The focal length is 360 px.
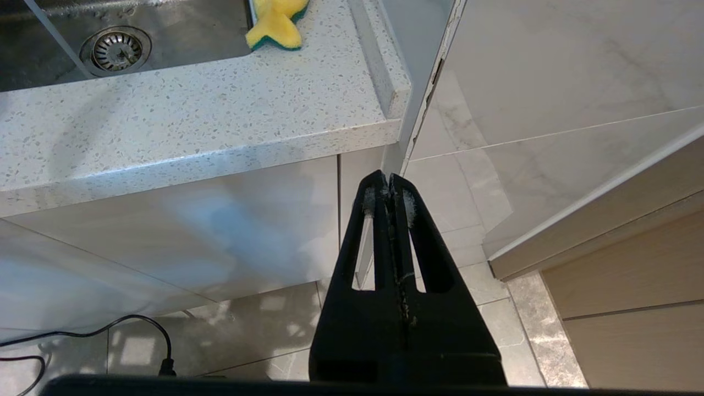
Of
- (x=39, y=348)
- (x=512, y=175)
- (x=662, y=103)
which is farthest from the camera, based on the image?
(x=39, y=348)

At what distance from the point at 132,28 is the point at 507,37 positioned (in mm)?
666

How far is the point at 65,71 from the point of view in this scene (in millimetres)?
587

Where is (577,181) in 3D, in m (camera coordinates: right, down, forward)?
(0.355, -0.032, 0.555)

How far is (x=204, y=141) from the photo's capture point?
29.9cm

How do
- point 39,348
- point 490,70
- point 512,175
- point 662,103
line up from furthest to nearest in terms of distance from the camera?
point 39,348 → point 512,175 → point 662,103 → point 490,70

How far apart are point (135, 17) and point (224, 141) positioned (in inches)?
20.62

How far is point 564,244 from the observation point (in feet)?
2.71

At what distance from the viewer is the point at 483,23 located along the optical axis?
0.694 ft

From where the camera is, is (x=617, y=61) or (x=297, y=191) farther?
(x=297, y=191)

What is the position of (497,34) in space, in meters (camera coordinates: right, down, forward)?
(0.092, -0.106, 0.223)

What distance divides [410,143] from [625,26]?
6.82 inches

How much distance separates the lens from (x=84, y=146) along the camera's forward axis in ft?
0.96

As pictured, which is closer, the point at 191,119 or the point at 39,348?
the point at 191,119

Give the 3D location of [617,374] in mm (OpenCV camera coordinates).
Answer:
(713, 465, 941)

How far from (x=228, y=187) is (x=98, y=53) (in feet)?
1.43

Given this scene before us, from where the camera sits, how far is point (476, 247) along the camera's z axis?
896 millimetres

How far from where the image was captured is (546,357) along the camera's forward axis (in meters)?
1.04

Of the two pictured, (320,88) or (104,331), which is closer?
(320,88)

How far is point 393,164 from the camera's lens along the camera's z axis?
0.39m

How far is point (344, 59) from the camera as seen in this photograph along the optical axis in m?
0.34

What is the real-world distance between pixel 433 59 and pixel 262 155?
164 millimetres

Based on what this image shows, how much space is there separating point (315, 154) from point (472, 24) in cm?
17.1
